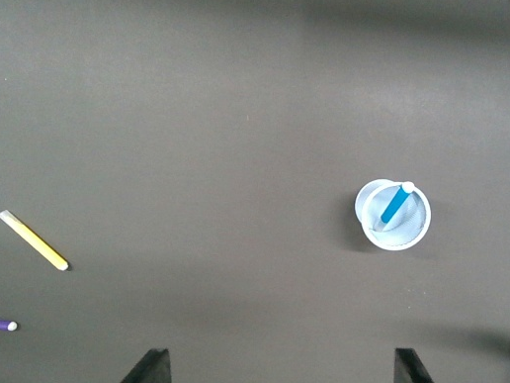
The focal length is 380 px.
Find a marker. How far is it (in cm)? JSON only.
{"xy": [6, 216], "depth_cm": 60.8}
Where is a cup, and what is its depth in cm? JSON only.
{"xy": [403, 231], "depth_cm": 54.1}
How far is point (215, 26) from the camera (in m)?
0.553
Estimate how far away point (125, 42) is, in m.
0.561
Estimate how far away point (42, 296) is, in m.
0.635
